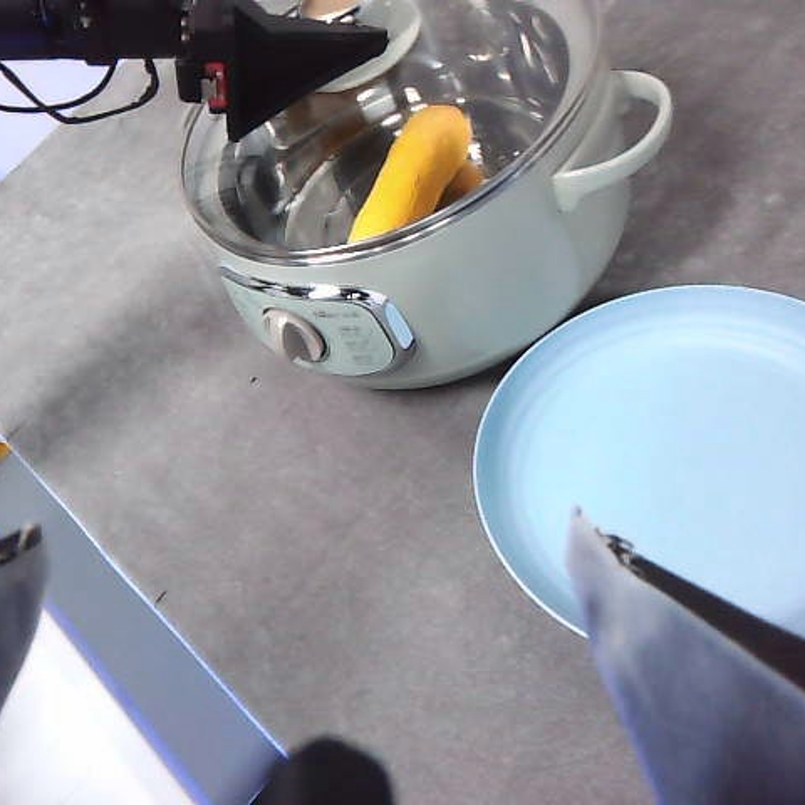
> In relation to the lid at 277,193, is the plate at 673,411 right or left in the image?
right
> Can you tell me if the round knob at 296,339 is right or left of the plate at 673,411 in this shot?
left
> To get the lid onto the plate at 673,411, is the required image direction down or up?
down
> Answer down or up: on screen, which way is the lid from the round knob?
up
